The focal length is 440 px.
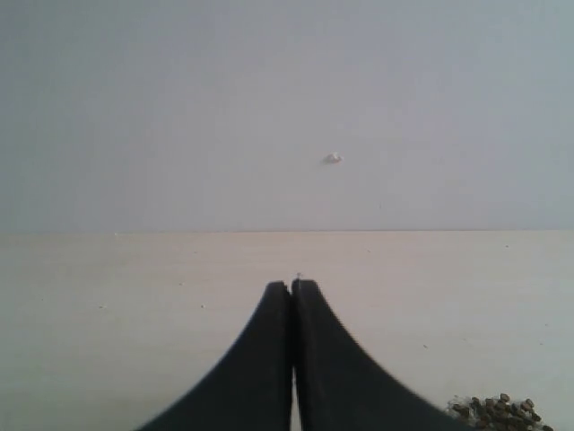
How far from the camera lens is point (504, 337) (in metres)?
0.481

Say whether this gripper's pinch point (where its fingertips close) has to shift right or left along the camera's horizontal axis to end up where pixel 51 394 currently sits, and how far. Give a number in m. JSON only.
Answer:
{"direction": "left", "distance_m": 0.204}

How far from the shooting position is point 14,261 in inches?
23.66

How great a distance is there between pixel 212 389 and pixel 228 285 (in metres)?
0.497

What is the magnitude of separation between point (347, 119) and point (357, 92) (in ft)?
0.139

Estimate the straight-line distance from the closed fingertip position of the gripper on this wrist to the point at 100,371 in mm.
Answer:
366

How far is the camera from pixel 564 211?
2.462 ft

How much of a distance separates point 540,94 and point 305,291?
2.281ft

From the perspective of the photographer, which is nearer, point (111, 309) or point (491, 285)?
point (111, 309)

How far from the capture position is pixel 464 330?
0.489 m

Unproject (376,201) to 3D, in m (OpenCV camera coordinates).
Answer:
(0.147, 0.010, 0.715)

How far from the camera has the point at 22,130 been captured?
0.628 m

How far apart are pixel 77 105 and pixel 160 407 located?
0.431 meters

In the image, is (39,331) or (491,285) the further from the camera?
(491,285)

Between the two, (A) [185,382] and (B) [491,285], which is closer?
(A) [185,382]

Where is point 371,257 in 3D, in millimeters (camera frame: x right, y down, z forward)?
(126, 90, 644)

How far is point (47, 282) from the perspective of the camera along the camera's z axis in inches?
21.85

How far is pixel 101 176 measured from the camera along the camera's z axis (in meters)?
0.662

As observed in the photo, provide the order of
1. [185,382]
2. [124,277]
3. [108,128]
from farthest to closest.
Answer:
[108,128]
[124,277]
[185,382]

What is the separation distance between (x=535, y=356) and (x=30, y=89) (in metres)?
0.693

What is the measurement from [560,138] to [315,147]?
0.386 metres

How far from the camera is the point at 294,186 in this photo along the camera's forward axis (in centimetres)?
69.3

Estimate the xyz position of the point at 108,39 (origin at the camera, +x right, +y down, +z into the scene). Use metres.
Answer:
(-0.235, -0.206, 0.590)

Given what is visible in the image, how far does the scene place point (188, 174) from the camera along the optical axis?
0.672m

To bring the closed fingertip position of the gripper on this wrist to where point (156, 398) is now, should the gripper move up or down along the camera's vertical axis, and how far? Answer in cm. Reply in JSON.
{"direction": "down", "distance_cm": 14.3}

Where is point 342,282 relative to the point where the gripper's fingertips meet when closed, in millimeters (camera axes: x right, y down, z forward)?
(72, 81, 454)

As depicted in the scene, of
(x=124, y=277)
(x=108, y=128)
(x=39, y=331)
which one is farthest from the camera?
(x=108, y=128)
